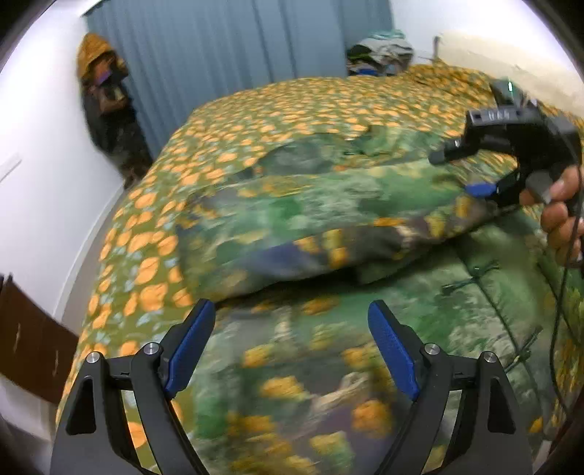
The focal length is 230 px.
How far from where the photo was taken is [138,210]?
398 mm

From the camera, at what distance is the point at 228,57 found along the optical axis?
1.539 metres

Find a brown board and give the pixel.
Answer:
(29, 340)

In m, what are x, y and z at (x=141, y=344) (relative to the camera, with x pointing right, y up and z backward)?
(-0.170, -0.115, -0.199)

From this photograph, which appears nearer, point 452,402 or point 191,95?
point 452,402

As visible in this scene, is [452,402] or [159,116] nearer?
[452,402]

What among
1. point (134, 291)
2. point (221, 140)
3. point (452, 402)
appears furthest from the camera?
point (221, 140)

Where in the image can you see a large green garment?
(329, 205)

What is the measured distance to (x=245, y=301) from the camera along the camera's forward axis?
0.640ft

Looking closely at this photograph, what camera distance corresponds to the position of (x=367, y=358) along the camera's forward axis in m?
0.135

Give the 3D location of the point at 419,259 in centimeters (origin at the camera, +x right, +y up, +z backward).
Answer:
(12.1, -1.5, -18.7)

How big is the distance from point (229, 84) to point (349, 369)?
7.769 feet

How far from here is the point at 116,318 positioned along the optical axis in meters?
0.230

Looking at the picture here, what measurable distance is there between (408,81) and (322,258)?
5.532ft

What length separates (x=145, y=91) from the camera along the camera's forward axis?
1.546 meters

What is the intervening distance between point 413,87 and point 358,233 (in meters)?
1.371

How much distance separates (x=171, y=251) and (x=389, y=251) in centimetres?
28.4

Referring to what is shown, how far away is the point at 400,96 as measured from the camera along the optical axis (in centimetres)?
80.3

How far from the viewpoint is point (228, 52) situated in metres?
1.504
